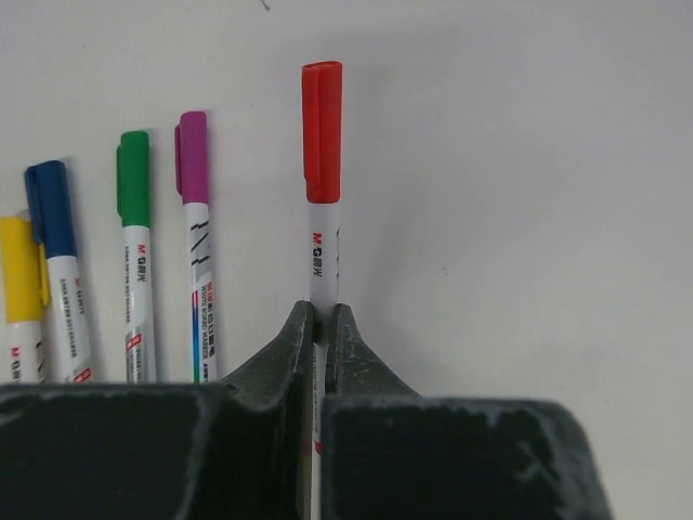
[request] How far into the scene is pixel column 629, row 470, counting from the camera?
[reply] 18.9 cm
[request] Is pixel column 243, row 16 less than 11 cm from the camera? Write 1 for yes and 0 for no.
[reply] 0
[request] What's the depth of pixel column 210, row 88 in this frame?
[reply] 19.8 cm
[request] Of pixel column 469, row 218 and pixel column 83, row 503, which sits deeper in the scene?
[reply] pixel column 469, row 218
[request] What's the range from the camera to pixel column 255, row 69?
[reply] 20.3 cm
